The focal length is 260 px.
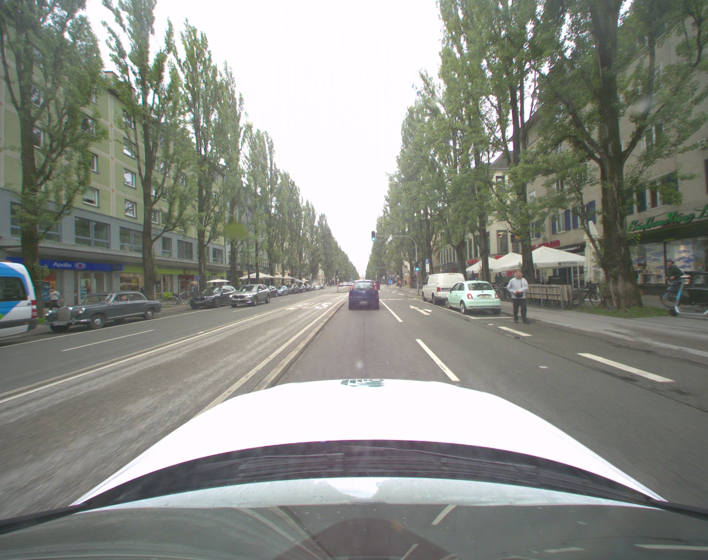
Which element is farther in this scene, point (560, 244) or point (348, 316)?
point (560, 244)

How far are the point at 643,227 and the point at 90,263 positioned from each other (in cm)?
3766

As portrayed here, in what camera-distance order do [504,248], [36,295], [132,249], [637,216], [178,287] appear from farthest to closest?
[504,248] > [178,287] > [132,249] > [637,216] > [36,295]

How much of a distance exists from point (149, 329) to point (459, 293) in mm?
12917

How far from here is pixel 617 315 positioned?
939 cm

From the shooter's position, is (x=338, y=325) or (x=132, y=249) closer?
(x=338, y=325)

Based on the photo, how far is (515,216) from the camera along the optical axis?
12.7 meters

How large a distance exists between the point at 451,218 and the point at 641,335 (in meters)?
11.8

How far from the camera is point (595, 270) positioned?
13.8 metres

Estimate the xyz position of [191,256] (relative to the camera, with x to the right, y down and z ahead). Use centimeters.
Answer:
(-2158, -278, 3410)

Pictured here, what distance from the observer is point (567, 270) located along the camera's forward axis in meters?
22.2

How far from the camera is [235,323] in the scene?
964cm

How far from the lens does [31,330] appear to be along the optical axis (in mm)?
8622

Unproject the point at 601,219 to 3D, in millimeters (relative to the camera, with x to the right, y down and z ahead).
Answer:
(9669, -2290, 10544)

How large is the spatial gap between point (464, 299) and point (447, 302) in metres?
2.71

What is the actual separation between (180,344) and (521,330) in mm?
9229

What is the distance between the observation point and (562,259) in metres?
16.2

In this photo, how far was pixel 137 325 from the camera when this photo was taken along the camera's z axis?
38.2 ft

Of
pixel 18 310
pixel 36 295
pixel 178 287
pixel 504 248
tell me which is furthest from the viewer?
pixel 504 248

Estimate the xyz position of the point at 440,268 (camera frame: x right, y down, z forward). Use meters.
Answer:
(20.07, -2.33, 64.99)

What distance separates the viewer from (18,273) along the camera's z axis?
27.8 ft

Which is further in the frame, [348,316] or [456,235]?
[456,235]

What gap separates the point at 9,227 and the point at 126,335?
16685 millimetres
